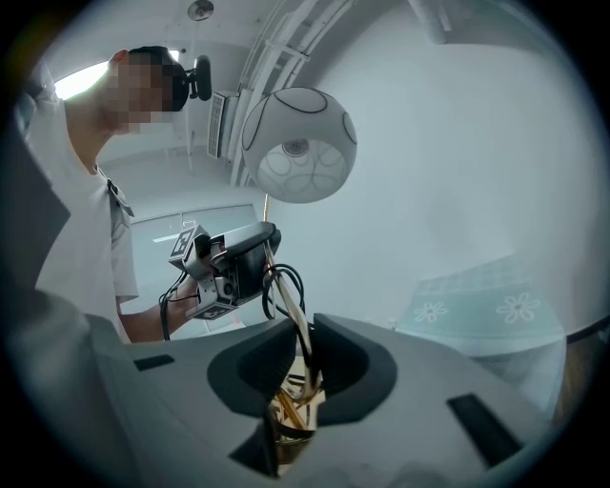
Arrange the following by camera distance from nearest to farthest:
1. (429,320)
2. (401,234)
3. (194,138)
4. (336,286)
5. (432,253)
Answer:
(429,320) → (432,253) → (401,234) → (336,286) → (194,138)

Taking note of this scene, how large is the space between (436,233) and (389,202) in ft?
1.156

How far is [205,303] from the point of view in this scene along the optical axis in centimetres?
16.7

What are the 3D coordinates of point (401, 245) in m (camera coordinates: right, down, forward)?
(0.634, 0.020, 0.846)

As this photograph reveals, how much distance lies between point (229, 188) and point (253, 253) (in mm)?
2449

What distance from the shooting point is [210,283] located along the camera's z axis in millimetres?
177

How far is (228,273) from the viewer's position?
219 millimetres

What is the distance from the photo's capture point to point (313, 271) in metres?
1.621

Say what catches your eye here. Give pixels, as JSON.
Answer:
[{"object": "stem", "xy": [294, 315]}]

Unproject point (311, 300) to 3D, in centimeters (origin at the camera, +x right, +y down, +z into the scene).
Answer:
(7.1, 73.7, 174.0)

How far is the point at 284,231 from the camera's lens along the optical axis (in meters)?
1.992

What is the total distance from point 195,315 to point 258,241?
0.148 m

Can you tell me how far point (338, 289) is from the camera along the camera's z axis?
134.7 cm

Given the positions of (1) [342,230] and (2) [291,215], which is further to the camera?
(2) [291,215]

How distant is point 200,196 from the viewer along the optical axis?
6.200 ft

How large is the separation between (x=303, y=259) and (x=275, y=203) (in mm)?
958

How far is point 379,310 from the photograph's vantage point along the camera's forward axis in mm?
1023

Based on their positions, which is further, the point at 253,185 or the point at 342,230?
the point at 253,185
